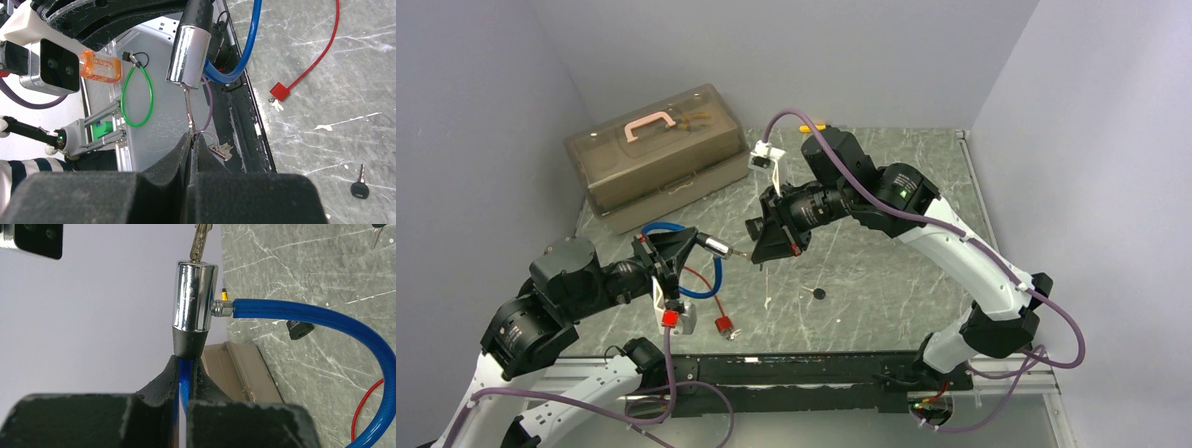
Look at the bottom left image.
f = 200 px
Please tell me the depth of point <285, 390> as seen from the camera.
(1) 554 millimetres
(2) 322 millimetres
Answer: 1
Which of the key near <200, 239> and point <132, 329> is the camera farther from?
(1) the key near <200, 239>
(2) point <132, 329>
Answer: 2
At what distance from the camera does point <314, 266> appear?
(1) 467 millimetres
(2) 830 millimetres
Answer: 1
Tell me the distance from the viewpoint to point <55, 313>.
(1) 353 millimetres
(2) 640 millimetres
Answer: 2
